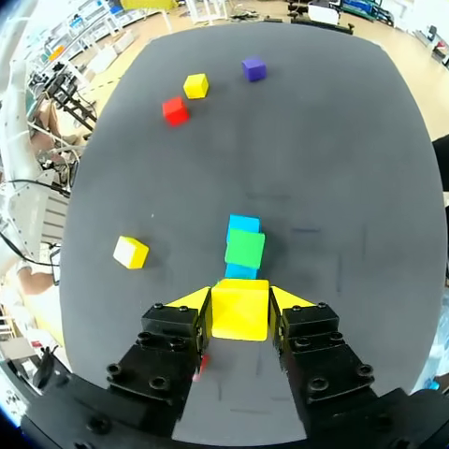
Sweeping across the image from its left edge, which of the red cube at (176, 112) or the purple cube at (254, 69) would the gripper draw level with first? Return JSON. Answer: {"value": "the red cube"}
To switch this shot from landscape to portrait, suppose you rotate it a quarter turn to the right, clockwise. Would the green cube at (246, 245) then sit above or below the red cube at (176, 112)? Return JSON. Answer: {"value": "below"}
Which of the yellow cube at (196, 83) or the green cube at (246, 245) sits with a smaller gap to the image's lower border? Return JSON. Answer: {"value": "the green cube"}
